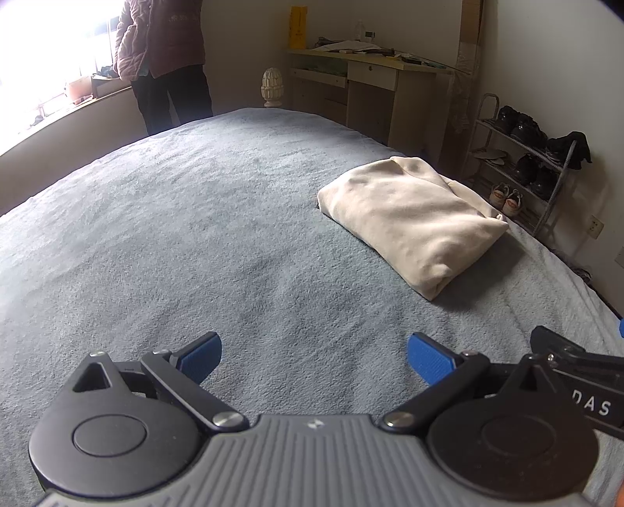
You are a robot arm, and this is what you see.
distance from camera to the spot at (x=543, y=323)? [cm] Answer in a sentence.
That's 30.5 cm.
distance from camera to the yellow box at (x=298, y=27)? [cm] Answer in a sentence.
That's 125.7 cm.
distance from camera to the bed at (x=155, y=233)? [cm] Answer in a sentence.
That's 41.9 cm.
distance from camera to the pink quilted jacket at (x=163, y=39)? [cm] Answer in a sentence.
That's 80.3 cm.
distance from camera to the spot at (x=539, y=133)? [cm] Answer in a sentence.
That's 82.7 cm.
